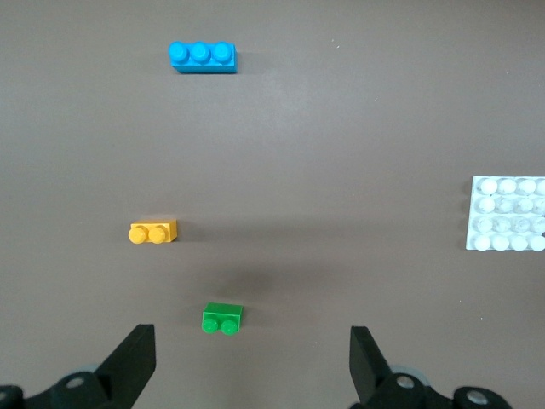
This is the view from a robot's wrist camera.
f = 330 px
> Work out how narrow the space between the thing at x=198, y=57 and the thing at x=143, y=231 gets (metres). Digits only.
0.232
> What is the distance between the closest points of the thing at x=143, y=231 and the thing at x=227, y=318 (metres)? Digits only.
0.130
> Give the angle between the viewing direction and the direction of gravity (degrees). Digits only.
8
